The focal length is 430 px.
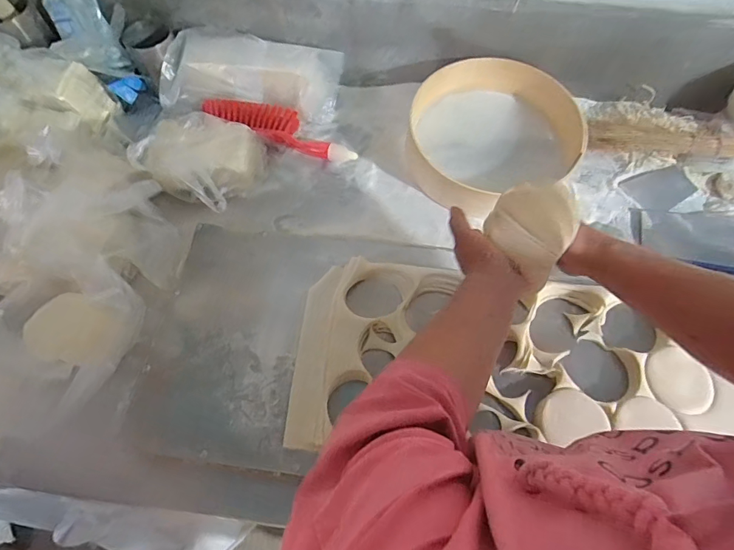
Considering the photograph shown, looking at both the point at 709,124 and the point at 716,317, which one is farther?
the point at 709,124

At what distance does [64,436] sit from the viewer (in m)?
0.55

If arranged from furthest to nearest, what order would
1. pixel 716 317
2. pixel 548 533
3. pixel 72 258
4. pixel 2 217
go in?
pixel 2 217 > pixel 72 258 > pixel 716 317 > pixel 548 533

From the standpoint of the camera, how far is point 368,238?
735 millimetres

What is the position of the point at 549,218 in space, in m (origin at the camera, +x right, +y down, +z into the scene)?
(0.190, -0.059, 0.447)

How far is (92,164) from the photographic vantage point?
67.8cm

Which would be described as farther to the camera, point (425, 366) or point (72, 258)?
point (72, 258)

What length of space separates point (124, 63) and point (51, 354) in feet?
1.97

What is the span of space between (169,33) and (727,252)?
106.7 centimetres

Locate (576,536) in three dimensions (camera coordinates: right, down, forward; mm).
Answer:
(81, 101, 166)

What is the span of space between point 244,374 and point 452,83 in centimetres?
66.3

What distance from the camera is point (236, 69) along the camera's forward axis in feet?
2.69

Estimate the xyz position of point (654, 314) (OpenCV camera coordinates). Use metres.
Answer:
(0.290, 0.040, 0.434)

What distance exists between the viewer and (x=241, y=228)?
75.3 centimetres

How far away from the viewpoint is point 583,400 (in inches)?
23.12

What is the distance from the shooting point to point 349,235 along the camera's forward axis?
740 mm

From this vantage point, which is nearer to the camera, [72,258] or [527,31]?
[72,258]

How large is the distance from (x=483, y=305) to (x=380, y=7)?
627mm

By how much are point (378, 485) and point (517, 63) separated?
0.83 m

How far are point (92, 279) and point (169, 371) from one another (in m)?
0.16

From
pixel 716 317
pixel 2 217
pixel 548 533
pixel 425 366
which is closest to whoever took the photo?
pixel 548 533

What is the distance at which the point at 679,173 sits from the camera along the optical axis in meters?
0.80

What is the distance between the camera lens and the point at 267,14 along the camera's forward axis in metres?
0.81
